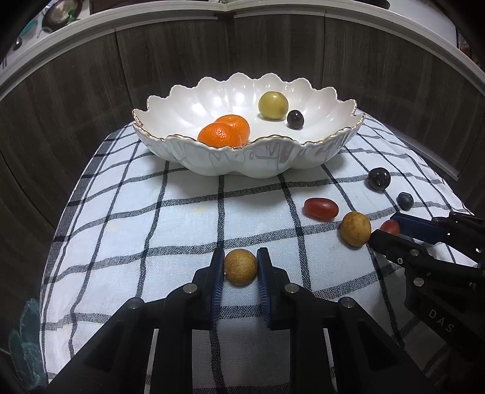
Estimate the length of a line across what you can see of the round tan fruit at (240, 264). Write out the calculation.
True size ≈ 2.3 cm
Edge pixels: (240, 248), (240, 285)
Size in pixels = 285 - 248 = 37 px
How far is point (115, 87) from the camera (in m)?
0.332
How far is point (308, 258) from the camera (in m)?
0.124
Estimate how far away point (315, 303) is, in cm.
6.5
